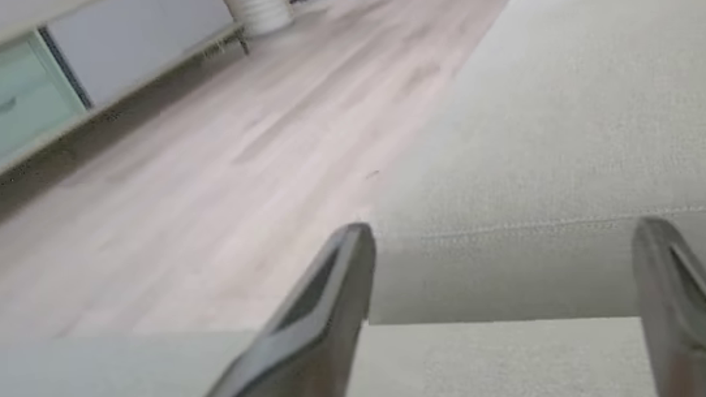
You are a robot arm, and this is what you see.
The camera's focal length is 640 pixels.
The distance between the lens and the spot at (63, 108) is 2.5 meters.
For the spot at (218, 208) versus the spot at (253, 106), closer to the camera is the spot at (218, 208).
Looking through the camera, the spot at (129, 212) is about 2.0 meters away.
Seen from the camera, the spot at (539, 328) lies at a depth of 0.4 meters.
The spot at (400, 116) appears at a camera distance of 1.9 meters.
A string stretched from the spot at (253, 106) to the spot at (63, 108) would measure 0.6 meters.
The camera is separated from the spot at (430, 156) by 0.7 meters.
